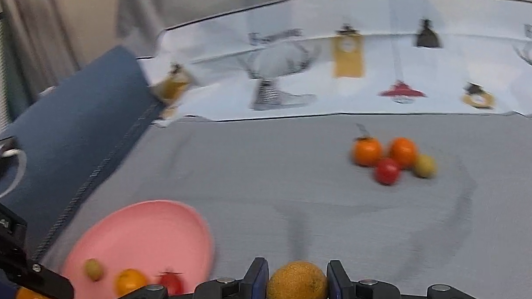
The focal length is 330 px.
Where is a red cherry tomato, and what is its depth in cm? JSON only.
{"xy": [387, 170], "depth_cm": 38.5}
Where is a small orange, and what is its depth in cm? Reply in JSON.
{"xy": [402, 151], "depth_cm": 39.1}
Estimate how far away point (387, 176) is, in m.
0.385
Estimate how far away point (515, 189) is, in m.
0.341
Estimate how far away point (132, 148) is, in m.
0.557
